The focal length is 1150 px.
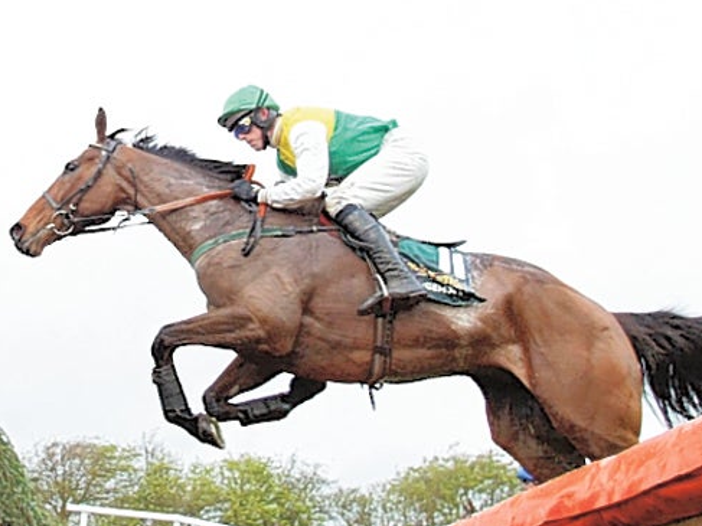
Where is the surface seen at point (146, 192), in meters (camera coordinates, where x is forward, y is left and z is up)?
(5.06, 0.90, 0.31)

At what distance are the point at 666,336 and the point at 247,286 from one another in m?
2.03

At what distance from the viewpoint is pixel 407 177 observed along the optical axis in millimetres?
4993

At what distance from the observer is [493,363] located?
189 inches

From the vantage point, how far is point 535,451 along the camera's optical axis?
504cm

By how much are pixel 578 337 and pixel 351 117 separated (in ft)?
4.51

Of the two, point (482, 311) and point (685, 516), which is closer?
point (685, 516)

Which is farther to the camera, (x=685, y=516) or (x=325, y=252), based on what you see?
(x=325, y=252)

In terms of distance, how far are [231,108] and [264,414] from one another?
51.7 inches

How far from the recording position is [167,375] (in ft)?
14.8

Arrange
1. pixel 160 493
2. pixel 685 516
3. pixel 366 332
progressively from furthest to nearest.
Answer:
1. pixel 160 493
2. pixel 366 332
3. pixel 685 516

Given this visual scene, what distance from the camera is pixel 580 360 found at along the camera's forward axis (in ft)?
15.7

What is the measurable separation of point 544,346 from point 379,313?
75 centimetres

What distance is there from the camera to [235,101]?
4.94 m

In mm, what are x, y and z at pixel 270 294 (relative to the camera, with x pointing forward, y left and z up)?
(4548, 319, -125)

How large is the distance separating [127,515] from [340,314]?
604 centimetres

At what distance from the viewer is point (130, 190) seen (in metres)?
5.09

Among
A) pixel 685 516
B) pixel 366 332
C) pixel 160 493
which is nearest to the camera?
pixel 685 516

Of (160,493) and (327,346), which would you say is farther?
(160,493)

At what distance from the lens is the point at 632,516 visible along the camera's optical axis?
1.28 m

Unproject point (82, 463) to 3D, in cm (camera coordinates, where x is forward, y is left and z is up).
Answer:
(2128, 495, -370)

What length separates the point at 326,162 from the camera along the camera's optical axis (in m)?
4.77

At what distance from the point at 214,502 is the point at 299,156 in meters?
17.8
